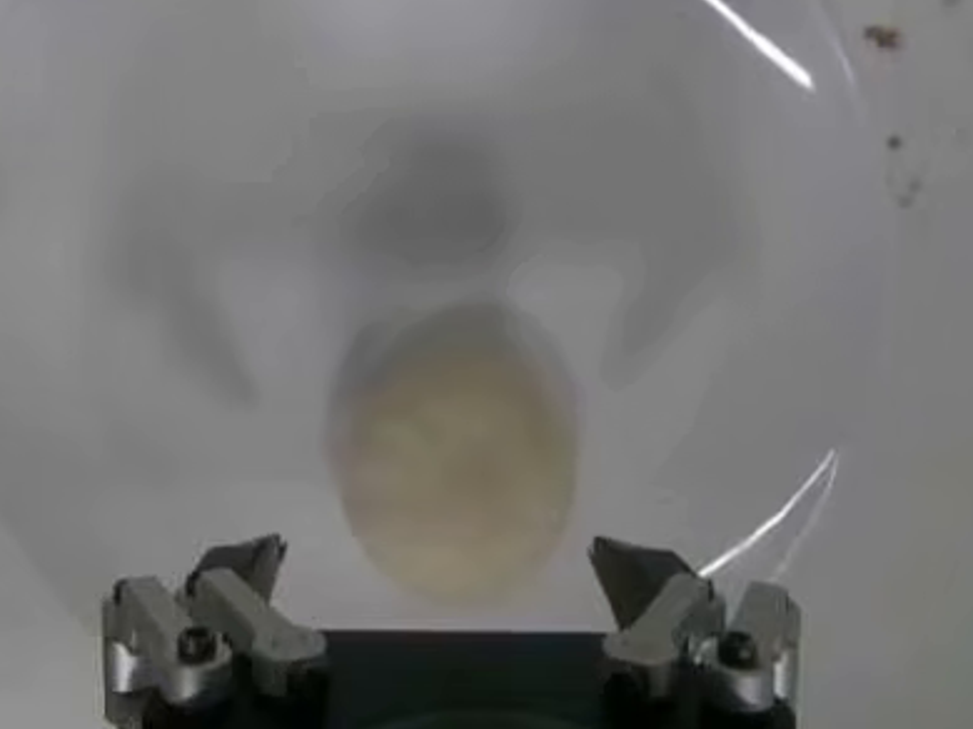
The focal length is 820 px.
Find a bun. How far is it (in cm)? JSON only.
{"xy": [455, 448], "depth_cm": 28.9}
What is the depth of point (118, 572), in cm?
27.6
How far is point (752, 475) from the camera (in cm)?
30.1
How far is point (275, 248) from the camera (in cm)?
28.0
